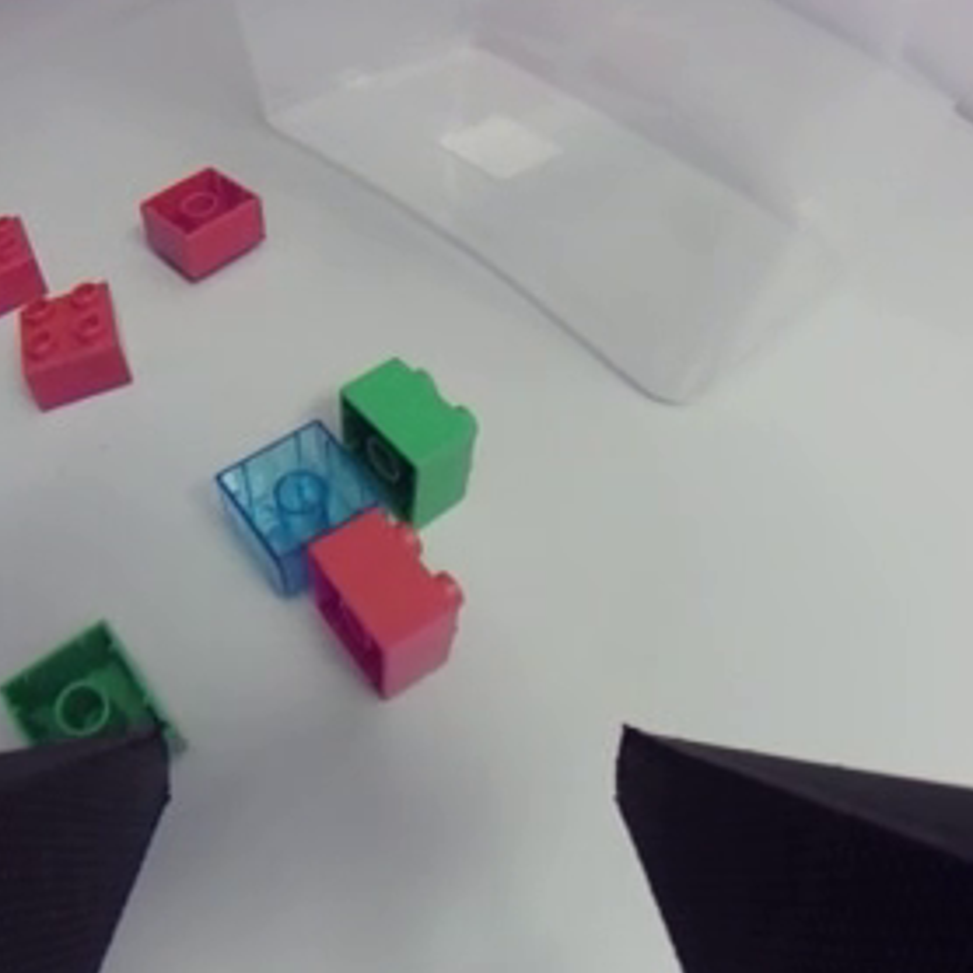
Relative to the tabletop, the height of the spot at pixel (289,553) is 2 centimetres.
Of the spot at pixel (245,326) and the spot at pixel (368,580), the spot at pixel (368,580) is higher.
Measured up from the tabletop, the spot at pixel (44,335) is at 2 centimetres.
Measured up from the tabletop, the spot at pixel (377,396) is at 3 centimetres.
